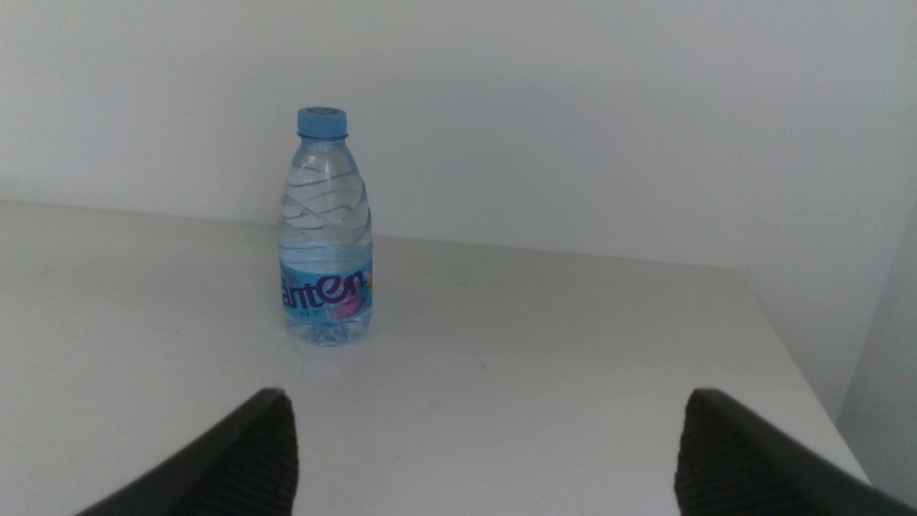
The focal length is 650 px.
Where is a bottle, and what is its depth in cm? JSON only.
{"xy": [325, 220], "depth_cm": 44.4}
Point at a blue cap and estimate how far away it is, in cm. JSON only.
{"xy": [323, 121], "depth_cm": 43.0}
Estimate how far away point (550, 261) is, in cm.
65.2
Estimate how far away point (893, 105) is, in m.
0.575
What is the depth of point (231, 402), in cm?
41.6
